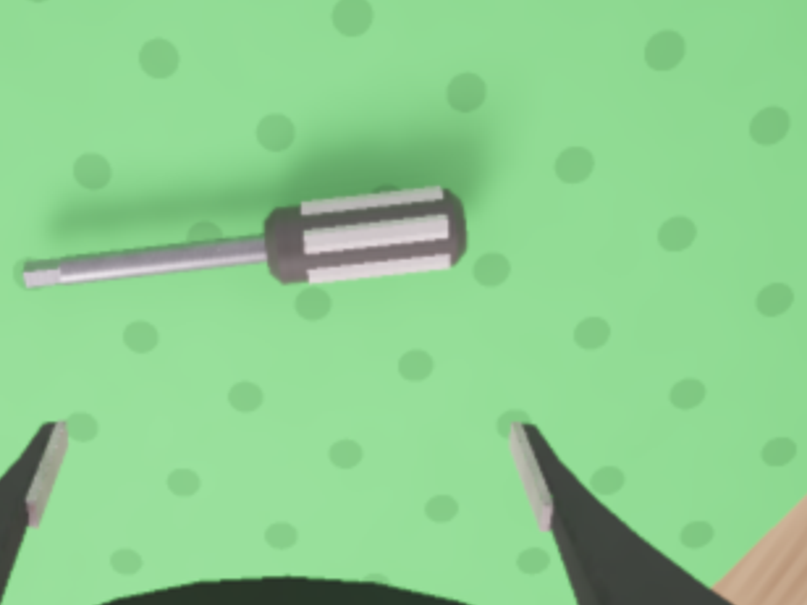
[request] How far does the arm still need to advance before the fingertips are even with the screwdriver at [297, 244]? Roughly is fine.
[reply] 8 centimeters in the pointing direction.
